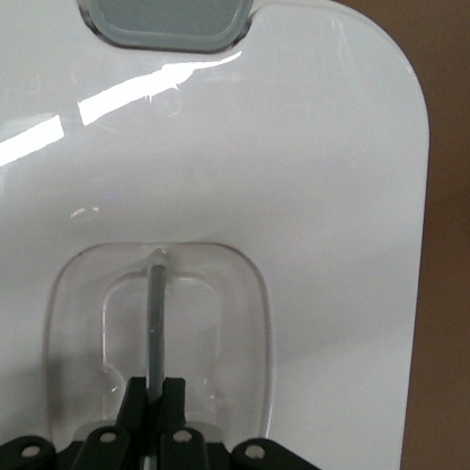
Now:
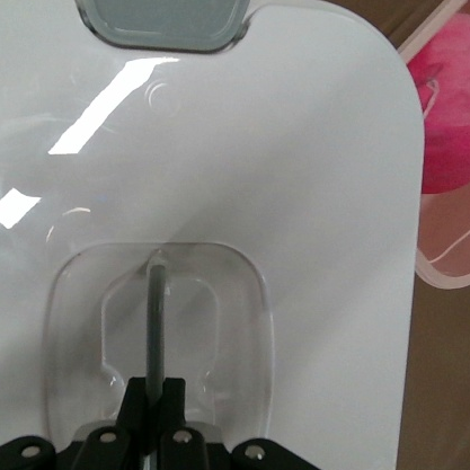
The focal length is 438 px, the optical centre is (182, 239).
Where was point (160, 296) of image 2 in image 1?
moved
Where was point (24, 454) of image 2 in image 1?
on the gripper
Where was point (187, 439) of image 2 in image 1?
on the gripper
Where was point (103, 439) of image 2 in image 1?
on the gripper
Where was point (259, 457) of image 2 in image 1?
on the gripper
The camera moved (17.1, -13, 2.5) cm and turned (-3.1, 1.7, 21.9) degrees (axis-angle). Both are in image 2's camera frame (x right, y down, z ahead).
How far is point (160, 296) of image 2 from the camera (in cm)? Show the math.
In image 1: it moved, so can't triangulate
Estimated depth ≈ 16.8 cm
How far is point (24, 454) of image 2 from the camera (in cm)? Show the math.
In image 1: it moves with the camera, so can't triangulate
Estimated depth ≈ 10.7 cm
